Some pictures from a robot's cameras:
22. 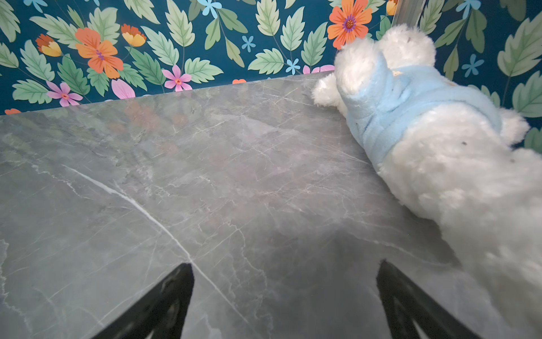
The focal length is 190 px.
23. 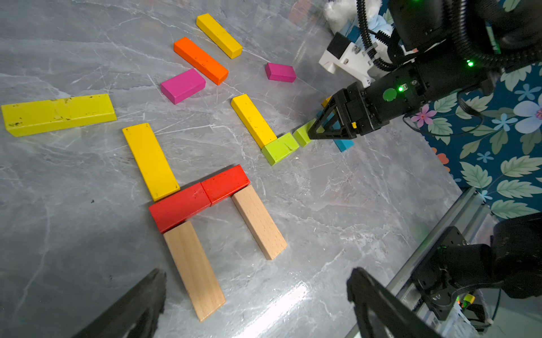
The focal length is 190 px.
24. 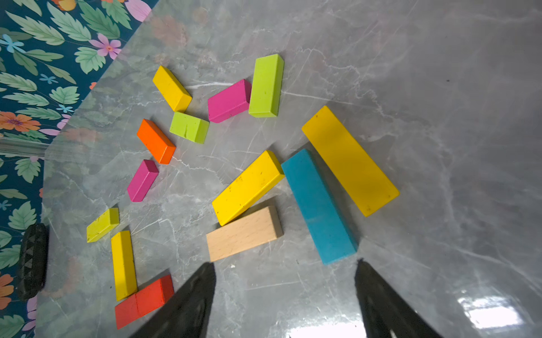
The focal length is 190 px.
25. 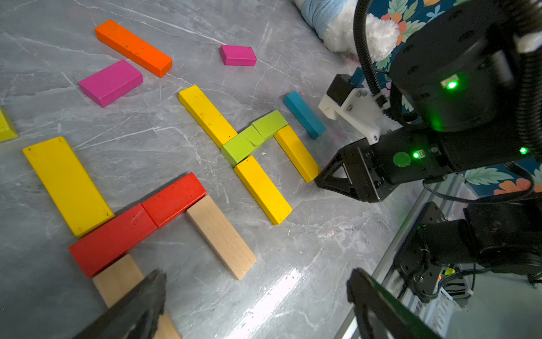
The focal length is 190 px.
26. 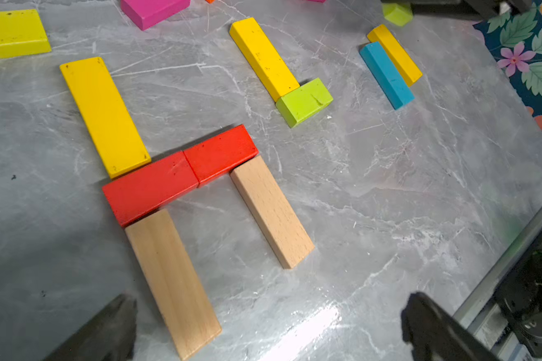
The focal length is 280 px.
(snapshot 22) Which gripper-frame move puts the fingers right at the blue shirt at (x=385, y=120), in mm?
right: 92, then up: 47, then forward: 102
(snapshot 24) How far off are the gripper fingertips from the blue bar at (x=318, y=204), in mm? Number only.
77
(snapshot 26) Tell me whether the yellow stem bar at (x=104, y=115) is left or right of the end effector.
left
